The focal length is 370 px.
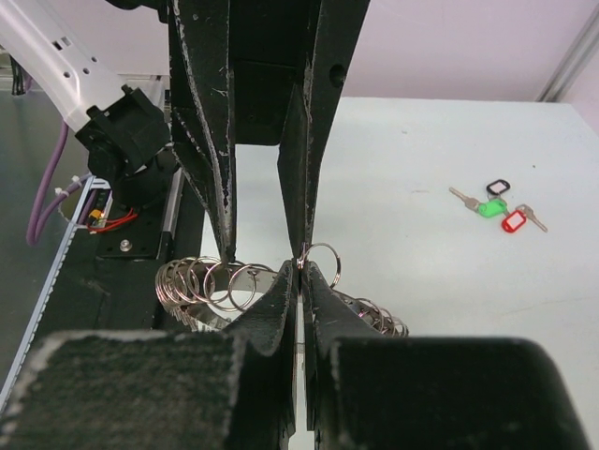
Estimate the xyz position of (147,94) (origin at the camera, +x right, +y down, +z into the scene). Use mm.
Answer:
(-280, -237, 650)

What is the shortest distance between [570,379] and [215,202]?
43.9 centimetres

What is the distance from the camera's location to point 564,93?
2.412 feet

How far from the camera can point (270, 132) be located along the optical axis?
206 mm

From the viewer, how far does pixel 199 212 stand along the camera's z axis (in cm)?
50.1

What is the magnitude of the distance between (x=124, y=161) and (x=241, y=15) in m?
0.291

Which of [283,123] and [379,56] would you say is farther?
[379,56]

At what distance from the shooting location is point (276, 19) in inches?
6.17

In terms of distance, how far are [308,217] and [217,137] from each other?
50 mm

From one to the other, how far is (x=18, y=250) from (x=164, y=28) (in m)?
0.429

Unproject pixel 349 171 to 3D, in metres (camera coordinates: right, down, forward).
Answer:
(0.070, -0.086, 0.563)

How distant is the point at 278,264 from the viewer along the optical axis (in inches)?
17.76

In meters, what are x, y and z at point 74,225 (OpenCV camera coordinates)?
(-0.293, -0.002, 0.464)

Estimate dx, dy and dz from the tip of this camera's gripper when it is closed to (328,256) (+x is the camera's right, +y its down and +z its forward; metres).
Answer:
(0.032, 0.020, 0.315)

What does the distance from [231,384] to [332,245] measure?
1.462ft

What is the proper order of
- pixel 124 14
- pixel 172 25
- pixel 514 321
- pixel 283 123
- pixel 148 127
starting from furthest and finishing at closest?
pixel 124 14 > pixel 514 321 > pixel 148 127 > pixel 283 123 > pixel 172 25

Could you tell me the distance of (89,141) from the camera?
382mm

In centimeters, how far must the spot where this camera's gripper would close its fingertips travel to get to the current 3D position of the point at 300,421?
5.8

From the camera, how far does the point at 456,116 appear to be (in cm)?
67.4

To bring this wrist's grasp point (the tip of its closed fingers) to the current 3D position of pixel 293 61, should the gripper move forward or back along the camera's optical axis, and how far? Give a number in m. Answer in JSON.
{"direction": "forward", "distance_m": 0.024}

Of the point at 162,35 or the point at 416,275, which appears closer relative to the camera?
the point at 416,275

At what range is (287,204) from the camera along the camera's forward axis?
0.179m

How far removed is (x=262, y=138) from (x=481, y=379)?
0.630 ft

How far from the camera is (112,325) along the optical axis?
15.24 inches

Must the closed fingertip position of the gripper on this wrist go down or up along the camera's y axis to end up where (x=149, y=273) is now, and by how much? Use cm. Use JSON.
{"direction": "down", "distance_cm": 3.7}

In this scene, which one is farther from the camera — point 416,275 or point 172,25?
point 416,275

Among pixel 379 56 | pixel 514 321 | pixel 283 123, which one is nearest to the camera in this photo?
pixel 283 123
